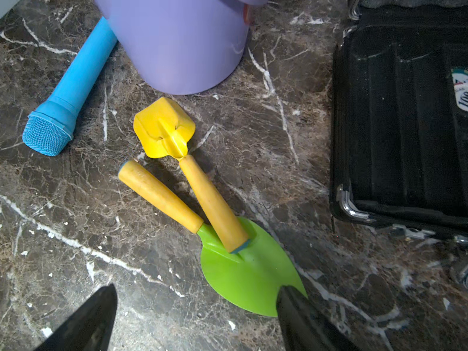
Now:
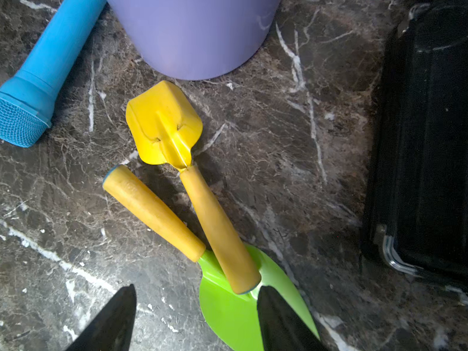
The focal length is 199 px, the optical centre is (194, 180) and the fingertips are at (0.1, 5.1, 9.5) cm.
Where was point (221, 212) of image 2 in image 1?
[214, 189]
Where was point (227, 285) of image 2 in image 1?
[224, 252]
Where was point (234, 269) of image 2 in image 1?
[227, 232]
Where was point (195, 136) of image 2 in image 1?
[189, 132]
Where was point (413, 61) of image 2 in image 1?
[354, 66]
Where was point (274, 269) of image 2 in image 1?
[262, 235]
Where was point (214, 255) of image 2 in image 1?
[211, 226]
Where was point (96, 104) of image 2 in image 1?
[109, 120]
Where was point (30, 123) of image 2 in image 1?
[58, 135]
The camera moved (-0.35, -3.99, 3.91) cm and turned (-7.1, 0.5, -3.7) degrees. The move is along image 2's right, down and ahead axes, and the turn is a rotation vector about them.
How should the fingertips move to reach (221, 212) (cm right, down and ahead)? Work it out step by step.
In image 1: (214, 189)
Lens distortion: small
Corrected for the turn = (214, 189) rotated by (7.1, -0.5, 3.7) degrees = (212, 166)
Shift in y = 166 − 212 = -46 px
Pixels from centre = 166 − 180 = -14 px
Depth = (focal length × move down − pixels from centre × move ahead) / shift = (199 × (-3.99) − (-14) × 3.91) / (-46) = (-794.01 − (-54.74)) / (-46) = -739.27 / (-46) = 16.1 cm
Right of the camera ≈ 2.2 cm
Down from the camera ≈ 2.4 cm
Offset = (right, down, depth) − fingertips = (2.2, 2.4, 16.1) − (0.1, 5.1, 9.5) = (2.1, -2.7, 6.6) cm
Between the fingers? no
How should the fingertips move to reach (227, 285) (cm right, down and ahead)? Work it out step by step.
In image 1: (224, 252)
Lens distortion: small
Corrected for the turn = (224, 252) rotated by (7.1, -0.5, 3.7) degrees = (217, 227)
Shift in y = 227 − 285 = -58 px
Pixels from centre = 227 − 180 = 47 px
Depth = (focal length × move down − pixels from centre × move ahead) / shift = (199 × (-3.99) − 47 × 3.91) / (-58) = (-794.01 − 183.77) / (-58) = -977.78 / (-58) = 16.9 cm
Right of the camera ≈ 2.8 cm
Down from the camera ≈ 8.3 cm
Offset = (right, down, depth) − fingertips = (2.8, 8.3, 16.9) − (0.1, 5.1, 9.5) = (2.7, 3.2, 7.4) cm
Between the fingers? no
